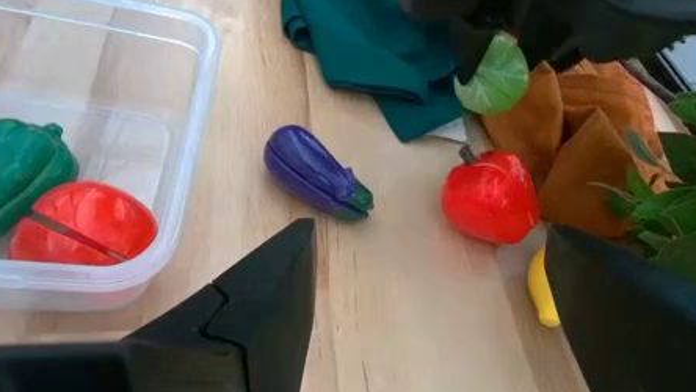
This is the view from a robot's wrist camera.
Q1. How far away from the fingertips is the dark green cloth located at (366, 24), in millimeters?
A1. 338 mm

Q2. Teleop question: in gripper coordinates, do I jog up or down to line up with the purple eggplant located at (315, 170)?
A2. down

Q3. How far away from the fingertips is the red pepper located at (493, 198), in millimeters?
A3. 207 mm

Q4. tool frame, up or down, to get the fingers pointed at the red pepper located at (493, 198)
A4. down

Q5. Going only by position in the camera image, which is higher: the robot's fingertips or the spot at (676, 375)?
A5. the robot's fingertips

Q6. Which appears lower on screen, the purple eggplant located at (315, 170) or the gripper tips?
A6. the gripper tips

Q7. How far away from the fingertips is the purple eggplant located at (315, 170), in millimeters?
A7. 198 mm

